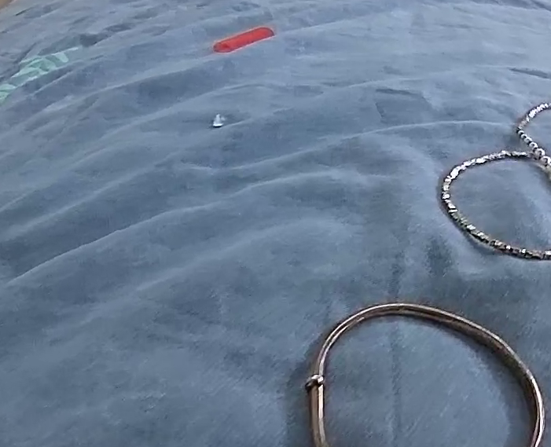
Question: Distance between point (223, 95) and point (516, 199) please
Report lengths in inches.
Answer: Close to 6.2 inches.

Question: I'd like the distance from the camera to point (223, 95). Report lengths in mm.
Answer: Estimated at 258 millimeters.

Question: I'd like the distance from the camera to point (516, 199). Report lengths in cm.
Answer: The camera is 18.1 centimeters from point (516, 199).

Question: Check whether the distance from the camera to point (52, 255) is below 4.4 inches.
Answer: No

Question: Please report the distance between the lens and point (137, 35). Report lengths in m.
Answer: The depth is 0.377 meters.

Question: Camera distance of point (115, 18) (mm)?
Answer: The camera is 442 millimeters from point (115, 18).

